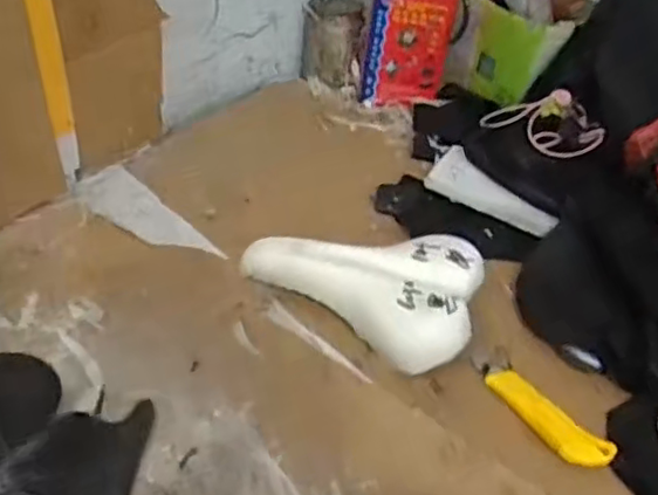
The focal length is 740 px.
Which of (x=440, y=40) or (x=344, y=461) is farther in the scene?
(x=440, y=40)

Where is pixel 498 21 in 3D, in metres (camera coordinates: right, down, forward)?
(0.235, -0.315, 1.015)

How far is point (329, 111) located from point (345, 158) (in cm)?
10.5

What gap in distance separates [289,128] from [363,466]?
0.464 meters

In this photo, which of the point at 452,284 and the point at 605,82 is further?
the point at 605,82

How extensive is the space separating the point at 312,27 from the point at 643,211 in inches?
21.09

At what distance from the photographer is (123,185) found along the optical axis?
911mm

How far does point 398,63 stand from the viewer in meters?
1.056

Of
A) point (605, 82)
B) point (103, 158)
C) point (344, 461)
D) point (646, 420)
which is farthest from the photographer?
point (605, 82)

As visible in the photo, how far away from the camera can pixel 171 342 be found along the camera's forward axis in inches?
29.48

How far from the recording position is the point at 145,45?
86.6 cm

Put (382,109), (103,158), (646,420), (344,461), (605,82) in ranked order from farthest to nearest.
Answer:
(382,109)
(605,82)
(103,158)
(646,420)
(344,461)

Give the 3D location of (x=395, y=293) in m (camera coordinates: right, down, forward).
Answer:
(0.066, 0.045, 0.733)

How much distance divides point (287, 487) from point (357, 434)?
3.18 inches

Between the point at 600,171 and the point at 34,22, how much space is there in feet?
2.199

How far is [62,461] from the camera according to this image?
465 mm

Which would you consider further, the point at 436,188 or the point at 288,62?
the point at 288,62

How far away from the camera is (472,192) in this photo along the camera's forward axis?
919 millimetres

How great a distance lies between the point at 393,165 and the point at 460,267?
0.269 m

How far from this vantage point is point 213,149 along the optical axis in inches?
36.34

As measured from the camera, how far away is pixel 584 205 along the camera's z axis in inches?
35.61

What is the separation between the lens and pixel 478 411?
724 mm

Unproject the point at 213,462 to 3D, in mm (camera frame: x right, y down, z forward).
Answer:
(-102, 191, 659)
